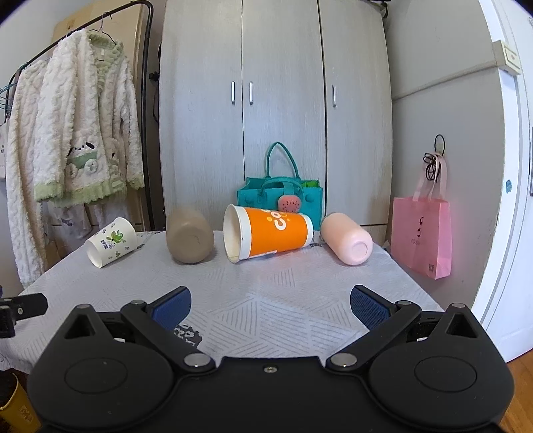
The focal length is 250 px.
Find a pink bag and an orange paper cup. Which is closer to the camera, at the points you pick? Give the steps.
Pink bag: pixel (420, 242), depth ≈ 79.2 cm
Orange paper cup: pixel (254, 232), depth ≈ 35.9 cm
Comparison: 35.9 < 79.2
Closer to the camera: orange paper cup
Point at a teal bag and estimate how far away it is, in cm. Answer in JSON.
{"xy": [262, 193], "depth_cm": 82.8}
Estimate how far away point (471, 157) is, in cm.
56.7
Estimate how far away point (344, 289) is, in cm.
30.6
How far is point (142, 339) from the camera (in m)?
0.065
